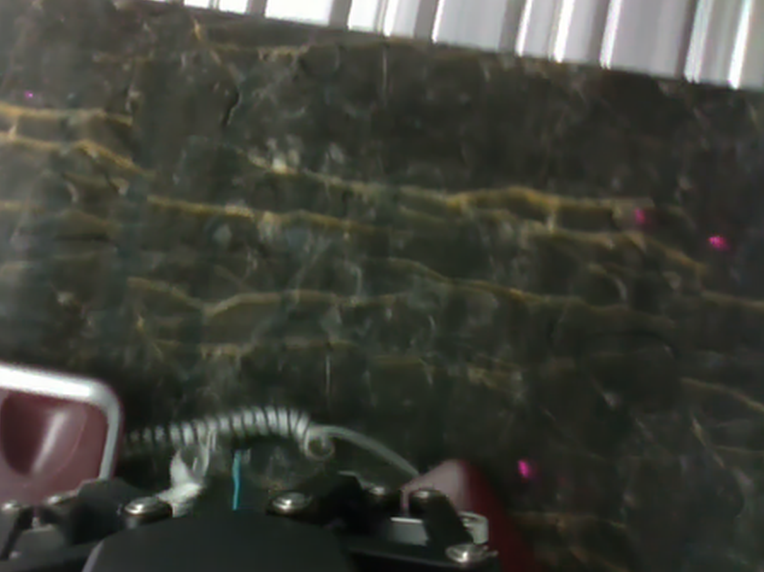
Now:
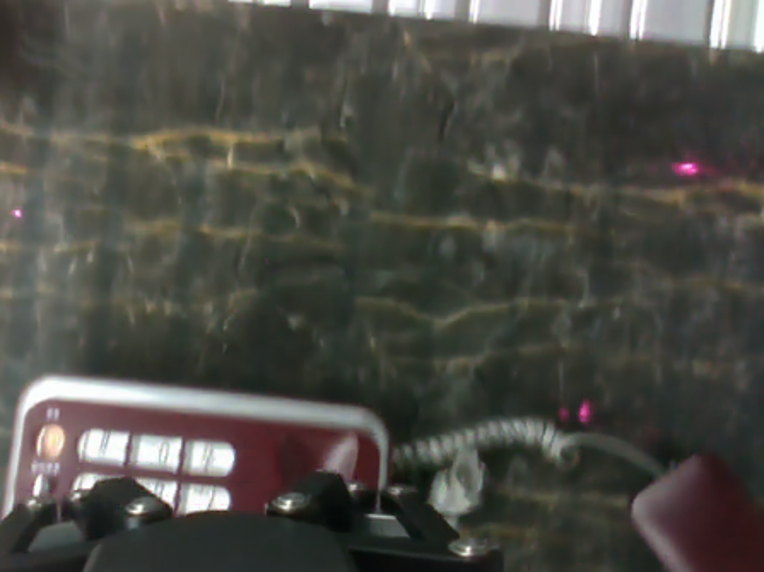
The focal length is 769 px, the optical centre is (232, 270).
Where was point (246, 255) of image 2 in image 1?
[20, 227]
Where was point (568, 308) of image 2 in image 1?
[339, 303]
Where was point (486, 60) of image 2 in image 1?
[274, 54]
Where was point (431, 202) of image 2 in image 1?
[209, 189]
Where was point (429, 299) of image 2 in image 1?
[201, 284]
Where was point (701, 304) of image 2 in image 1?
[479, 309]
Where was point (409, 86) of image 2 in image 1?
[196, 74]
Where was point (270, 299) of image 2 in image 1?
[42, 273]
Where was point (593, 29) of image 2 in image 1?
[387, 31]
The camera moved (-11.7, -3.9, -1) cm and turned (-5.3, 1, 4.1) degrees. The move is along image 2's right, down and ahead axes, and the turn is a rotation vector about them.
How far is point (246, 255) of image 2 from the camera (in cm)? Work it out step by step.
In image 1: (20, 227)
Lens distortion: small
Without the rotation = (20, 227) rotated by (5.3, -1, -4.1) degrees = (-2, 171)
Disparity in x = -2 - 246 = -248 px
Pixels from centre = -2 - 232 = -234 px
Depth = (focal length * move right - pixels from centre * move ahead) / disparity = (769 * (-11.7) - (-234) * (-1)) / (-248) = (-8997.3 - 234) / (-248) = -9231.3 / (-248) = 37.2 cm
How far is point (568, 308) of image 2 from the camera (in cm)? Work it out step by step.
In image 1: (339, 303)
Lens distortion: small
Without the rotation = (339, 303) rotated by (5.3, -1, -4.1) degrees = (325, 225)
Disparity in x = 325 - 568 = -243 px
Pixels from centre = 325 - 232 = 93 px
Depth = (focal length * move right - pixels from centre * move ahead) / disparity = (769 * (-11.7) - 93 * (-1)) / (-243) = (-8997.3 - (-93)) / (-243) = -8904.3 / (-243) = 36.6 cm
